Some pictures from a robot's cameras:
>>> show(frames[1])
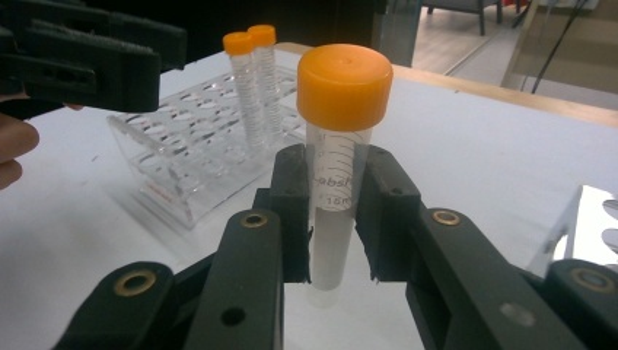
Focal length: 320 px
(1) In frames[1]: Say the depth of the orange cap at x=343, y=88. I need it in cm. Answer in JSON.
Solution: {"result_cm": 5.7}
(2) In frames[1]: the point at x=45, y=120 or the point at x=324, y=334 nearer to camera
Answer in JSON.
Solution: {"result": "point at x=324, y=334"}
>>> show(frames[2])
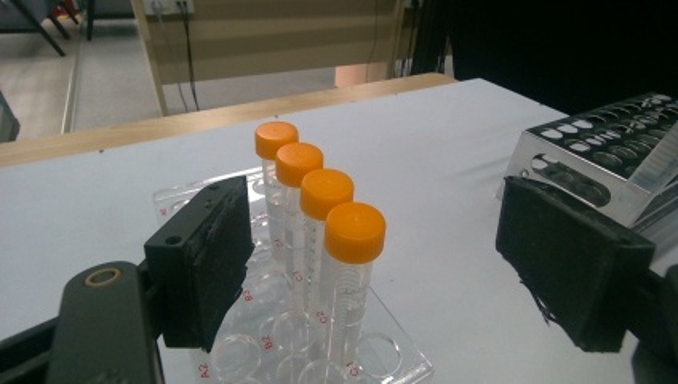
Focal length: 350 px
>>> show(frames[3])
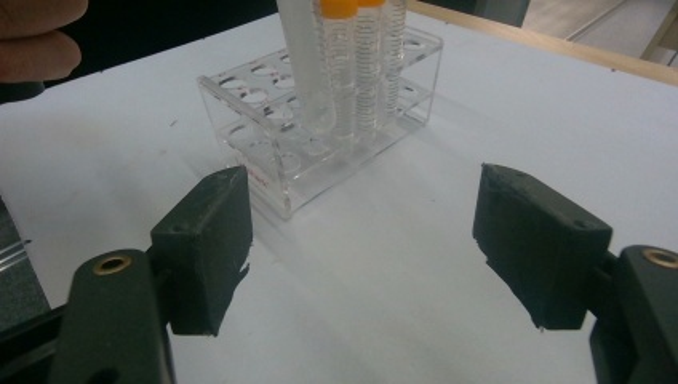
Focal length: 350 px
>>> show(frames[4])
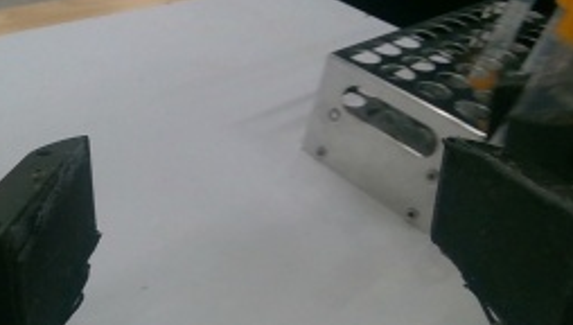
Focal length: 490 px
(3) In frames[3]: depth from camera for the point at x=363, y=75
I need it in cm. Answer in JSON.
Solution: {"result_cm": 22.5}
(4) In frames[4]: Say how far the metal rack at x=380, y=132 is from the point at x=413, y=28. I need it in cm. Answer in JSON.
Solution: {"result_cm": 10.8}
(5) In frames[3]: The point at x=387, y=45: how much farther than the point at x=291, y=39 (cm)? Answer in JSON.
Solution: {"result_cm": 4.8}
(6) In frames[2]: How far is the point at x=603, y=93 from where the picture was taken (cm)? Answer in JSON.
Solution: {"result_cm": 96.5}
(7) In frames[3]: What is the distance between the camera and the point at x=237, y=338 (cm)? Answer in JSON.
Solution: {"result_cm": 17.8}
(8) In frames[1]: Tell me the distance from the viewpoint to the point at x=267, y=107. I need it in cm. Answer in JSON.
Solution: {"result_cm": 27.3}
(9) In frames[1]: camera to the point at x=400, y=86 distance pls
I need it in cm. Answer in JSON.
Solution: {"result_cm": 44.2}
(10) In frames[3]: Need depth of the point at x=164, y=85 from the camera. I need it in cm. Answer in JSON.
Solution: {"result_cm": 36.3}
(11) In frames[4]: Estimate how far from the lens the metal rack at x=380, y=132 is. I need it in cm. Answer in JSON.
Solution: {"result_cm": 30.4}
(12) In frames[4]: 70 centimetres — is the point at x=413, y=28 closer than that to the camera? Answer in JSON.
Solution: {"result": true}
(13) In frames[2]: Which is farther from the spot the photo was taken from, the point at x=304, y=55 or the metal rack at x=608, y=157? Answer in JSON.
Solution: {"result": "point at x=304, y=55"}
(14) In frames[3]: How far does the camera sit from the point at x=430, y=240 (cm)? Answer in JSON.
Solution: {"result_cm": 21.6}
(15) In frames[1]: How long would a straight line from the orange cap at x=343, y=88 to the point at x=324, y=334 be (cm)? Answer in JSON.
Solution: {"result_cm": 16.5}
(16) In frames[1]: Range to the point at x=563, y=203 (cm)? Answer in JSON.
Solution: {"result_cm": 25.8}
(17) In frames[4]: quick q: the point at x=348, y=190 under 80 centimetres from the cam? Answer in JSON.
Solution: {"result": true}
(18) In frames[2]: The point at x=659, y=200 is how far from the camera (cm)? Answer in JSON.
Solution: {"result_cm": 25.4}
